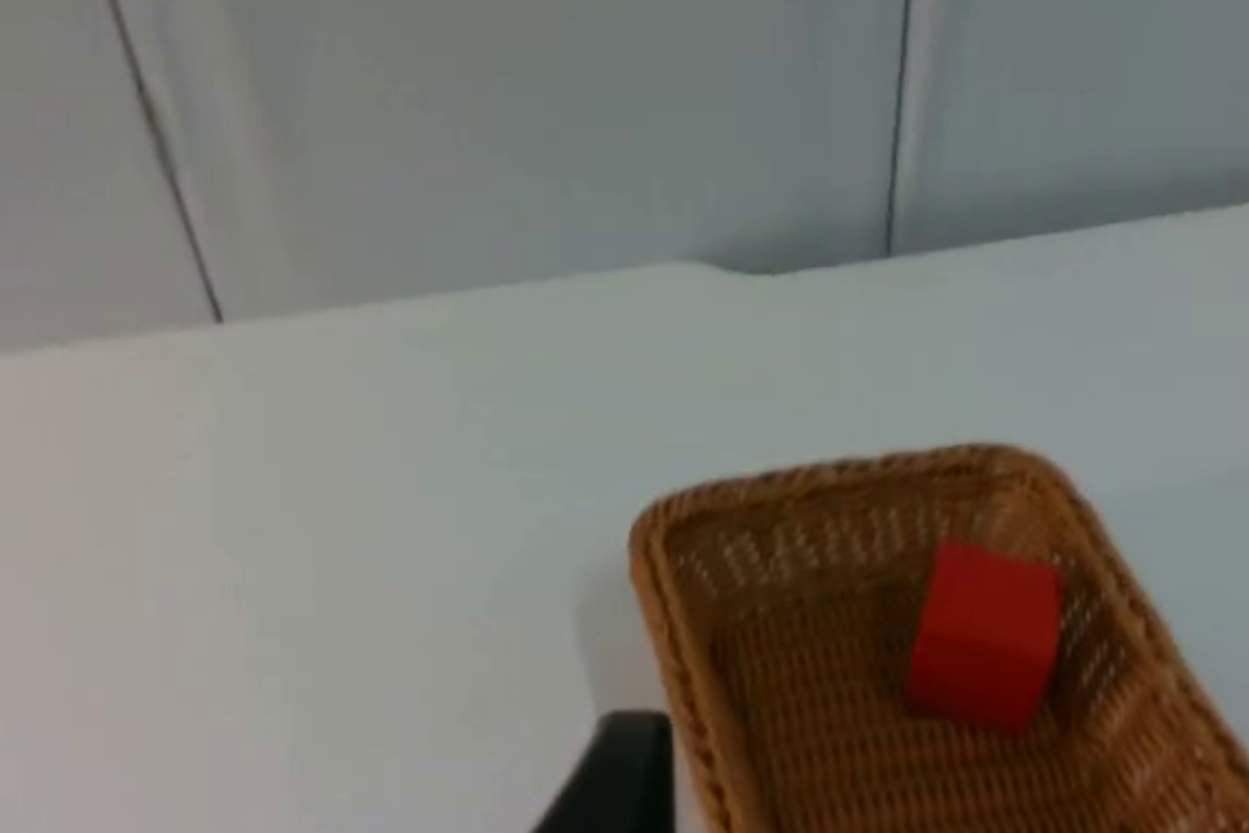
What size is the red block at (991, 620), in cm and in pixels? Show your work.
True span ~ 6.4 cm
Opposite edges: (968, 719), (1007, 557)
Span in the image = sqrt((1007 - 968)**2 + (719 - 557)**2) = 167 px
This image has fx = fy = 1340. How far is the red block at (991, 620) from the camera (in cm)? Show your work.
Depth = focal length * true span / span in the image = 1340 * 6.4 / 167 = 51.4 cm
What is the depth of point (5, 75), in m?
0.641
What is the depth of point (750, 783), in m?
0.496
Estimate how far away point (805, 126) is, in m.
0.771
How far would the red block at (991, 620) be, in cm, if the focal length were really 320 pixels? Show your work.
Depth = focal length * true span / span in the image = 320 * 6.4 / 167 = 12.3 cm
